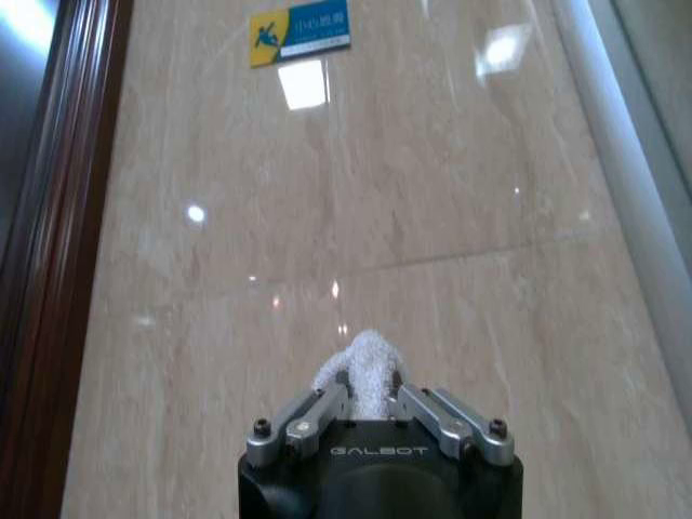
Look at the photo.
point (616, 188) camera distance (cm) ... 37.6
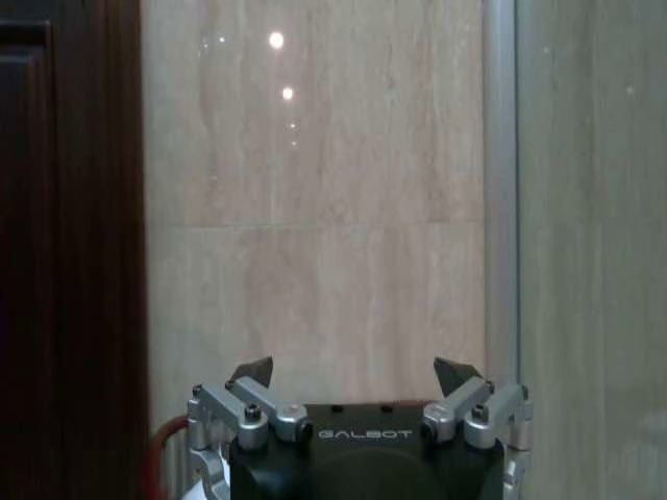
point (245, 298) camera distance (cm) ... 49.9
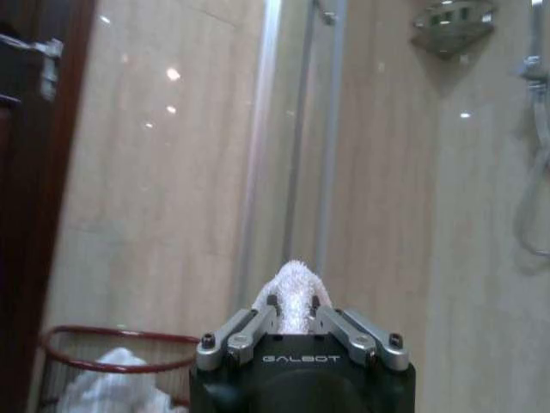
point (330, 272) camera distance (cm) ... 106.3
